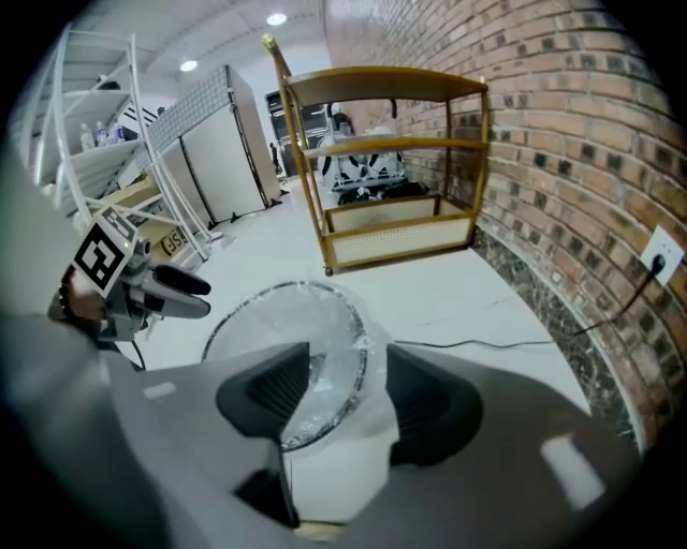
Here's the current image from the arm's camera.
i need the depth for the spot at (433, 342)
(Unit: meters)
0.388 meters, roughly.
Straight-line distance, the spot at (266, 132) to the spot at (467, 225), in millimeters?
Just about 5735 millimeters.
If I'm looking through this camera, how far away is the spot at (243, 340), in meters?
0.222 meters or so.
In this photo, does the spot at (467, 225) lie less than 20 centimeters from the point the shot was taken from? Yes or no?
No.
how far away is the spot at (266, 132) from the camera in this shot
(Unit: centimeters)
365.9 centimeters or so.
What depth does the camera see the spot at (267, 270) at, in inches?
It's roughly 30.9 inches from the lens.
